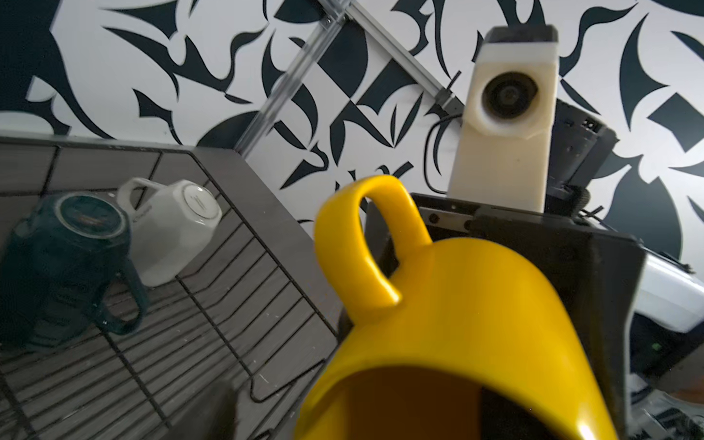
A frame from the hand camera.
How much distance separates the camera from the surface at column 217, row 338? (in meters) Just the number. 0.434
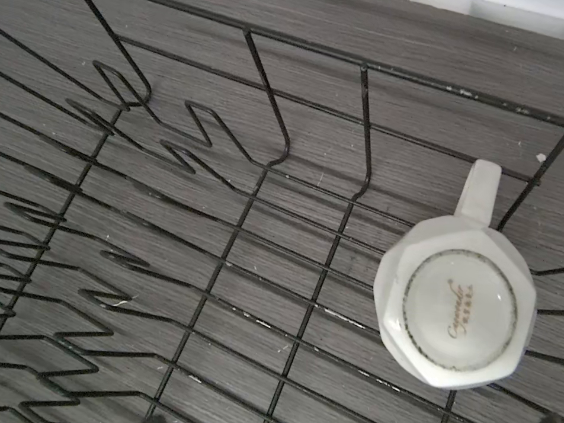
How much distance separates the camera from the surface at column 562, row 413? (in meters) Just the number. 0.240
